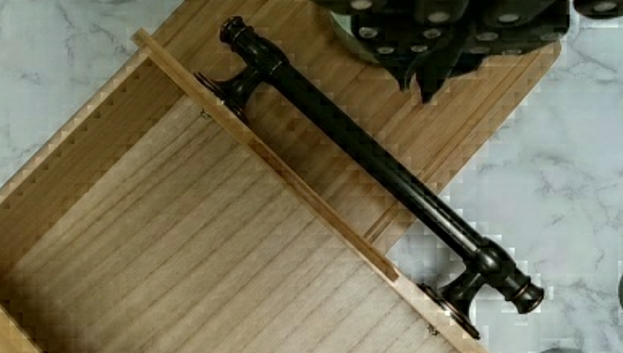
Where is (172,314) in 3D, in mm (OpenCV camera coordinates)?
(-118, 118, 428)

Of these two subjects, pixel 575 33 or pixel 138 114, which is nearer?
pixel 138 114

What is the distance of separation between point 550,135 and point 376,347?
0.247 metres

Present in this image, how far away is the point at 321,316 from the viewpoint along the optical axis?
0.419 m

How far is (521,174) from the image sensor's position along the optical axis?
451 mm

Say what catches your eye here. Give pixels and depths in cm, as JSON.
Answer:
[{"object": "dark bar handle", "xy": [376, 162], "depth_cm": 37.2}]

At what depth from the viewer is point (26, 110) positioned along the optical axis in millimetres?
492

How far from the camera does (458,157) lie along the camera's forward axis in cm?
43.8

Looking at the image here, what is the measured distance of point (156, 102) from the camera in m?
0.422

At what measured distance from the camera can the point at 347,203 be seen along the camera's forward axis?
0.442m

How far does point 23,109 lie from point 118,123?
155mm

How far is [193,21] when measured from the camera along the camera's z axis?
0.475 m

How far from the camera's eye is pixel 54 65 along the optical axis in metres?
0.498

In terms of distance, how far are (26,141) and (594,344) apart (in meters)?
0.549

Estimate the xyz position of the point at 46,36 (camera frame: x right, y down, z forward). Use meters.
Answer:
(-0.263, -0.139, 0.504)

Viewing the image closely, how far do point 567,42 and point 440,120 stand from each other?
14.6 centimetres
